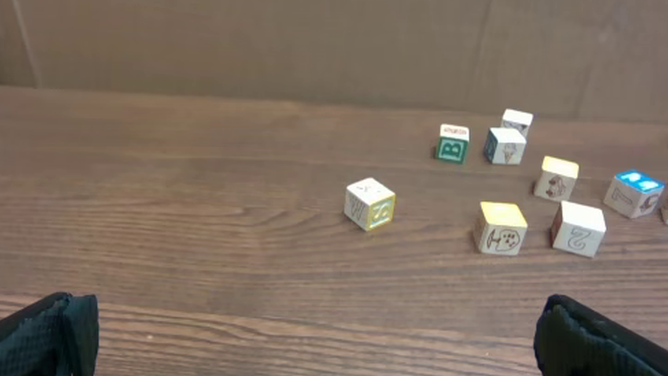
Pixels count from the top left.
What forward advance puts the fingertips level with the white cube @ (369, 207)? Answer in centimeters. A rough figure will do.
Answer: 24 cm.
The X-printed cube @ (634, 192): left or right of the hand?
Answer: Right.
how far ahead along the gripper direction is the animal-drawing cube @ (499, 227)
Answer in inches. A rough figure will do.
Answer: 9 in.
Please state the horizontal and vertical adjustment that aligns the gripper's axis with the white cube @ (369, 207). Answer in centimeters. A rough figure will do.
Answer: Right 6 cm and down 13 cm.
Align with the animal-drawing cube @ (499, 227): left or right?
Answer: Right.
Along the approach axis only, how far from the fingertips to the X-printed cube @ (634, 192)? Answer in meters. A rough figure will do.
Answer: 0.28 m.
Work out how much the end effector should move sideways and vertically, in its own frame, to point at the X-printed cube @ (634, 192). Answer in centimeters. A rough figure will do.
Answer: Right 30 cm and down 13 cm.
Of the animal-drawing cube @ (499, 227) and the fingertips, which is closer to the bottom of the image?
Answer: The fingertips.
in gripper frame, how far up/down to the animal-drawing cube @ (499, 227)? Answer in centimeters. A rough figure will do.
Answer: Down 13 cm.
